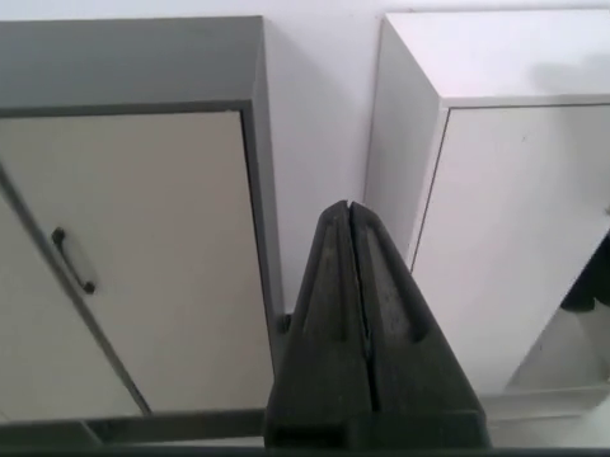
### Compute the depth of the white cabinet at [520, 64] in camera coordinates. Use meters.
0.454 m or so.

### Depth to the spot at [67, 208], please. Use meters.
I'd say 0.450 m.

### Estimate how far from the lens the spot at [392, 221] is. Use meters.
About 0.598 m.

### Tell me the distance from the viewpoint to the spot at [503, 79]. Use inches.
Maybe 16.9 in.

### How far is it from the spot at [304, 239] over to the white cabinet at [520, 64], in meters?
About 0.528 m.

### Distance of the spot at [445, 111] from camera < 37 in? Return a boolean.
True

